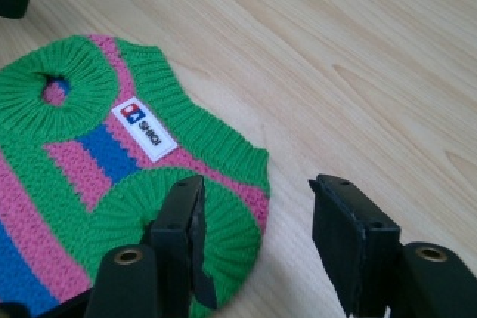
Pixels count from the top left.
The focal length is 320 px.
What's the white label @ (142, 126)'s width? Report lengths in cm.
Close to 1.5cm.
